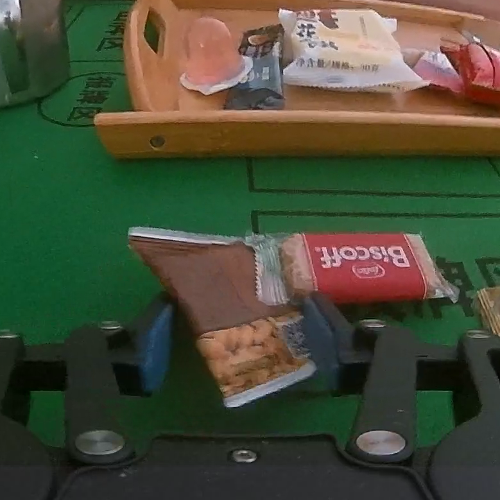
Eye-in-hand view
If x-coordinates increased from the right edge toward the left edge, would the steel mug have a higher x-coordinate than the jelly cup?
A) no
B) yes
B) yes
If the brown peanut packet at pixel (233, 316) is going to bump into the steel mug by moving sideways, it has to move which way in the picture, left or right?
A) right
B) left
B) left
Sliding the camera sideways to centre the red Biscoff biscuit, which way should it move, right or left?
A) right
B) left
A) right
Does a rightward nudge carry the white packet at pixel (339, 49) away from the centre or toward the centre of the image?
A) toward the centre
B) away from the centre
B) away from the centre
Pushing a blind up over this picture from the bottom, which disappears first: the brown peanut packet at pixel (233, 316) or the steel mug?
A) the steel mug
B) the brown peanut packet
B) the brown peanut packet
When rendering a z-buffer whose values increase with distance from the camera, which has the larger value, the red Biscoff biscuit or the white packet at pixel (339, 49)?
A) the red Biscoff biscuit
B) the white packet
B) the white packet
